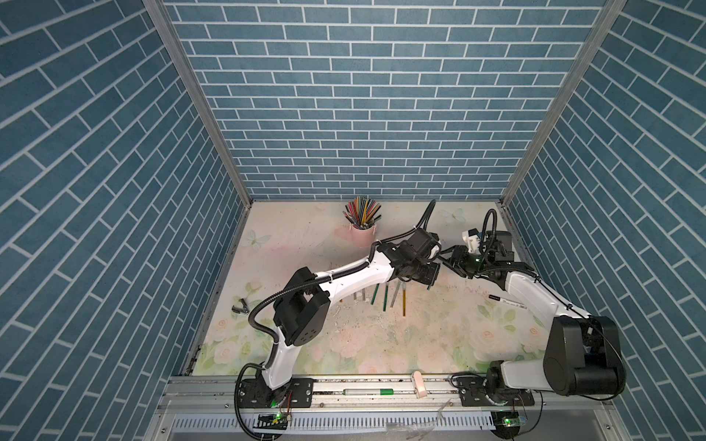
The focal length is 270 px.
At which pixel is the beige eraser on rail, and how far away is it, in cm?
(422, 391), 73.7 cm
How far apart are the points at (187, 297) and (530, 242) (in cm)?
126.9
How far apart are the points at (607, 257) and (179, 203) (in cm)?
124.0
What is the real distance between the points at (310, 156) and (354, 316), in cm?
63.8
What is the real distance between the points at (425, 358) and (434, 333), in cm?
8.5
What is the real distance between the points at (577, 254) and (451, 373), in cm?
54.3
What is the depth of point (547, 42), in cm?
79.4
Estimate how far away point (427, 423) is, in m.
0.716
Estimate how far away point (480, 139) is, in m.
1.029
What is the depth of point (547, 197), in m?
0.993
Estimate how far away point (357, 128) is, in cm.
99.3
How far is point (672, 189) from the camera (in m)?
0.587
